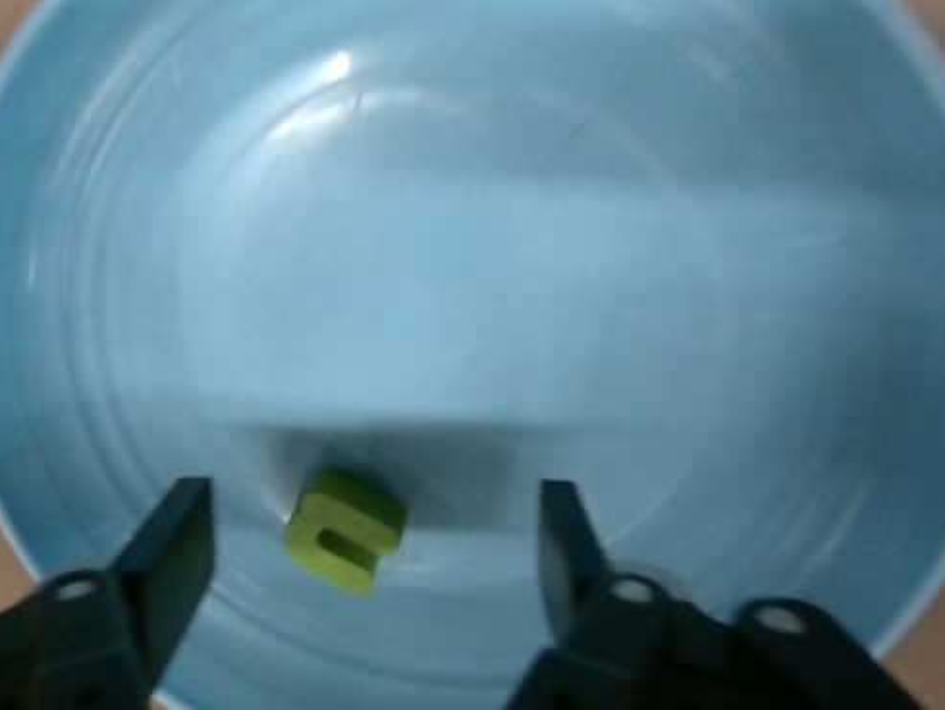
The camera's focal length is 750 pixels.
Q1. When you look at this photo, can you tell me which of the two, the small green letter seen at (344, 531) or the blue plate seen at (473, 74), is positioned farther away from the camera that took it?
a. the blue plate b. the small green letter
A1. b.

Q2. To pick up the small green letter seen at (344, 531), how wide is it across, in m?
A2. 0.024 meters

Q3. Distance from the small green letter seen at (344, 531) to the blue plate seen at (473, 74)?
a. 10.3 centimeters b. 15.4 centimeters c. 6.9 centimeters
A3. a.

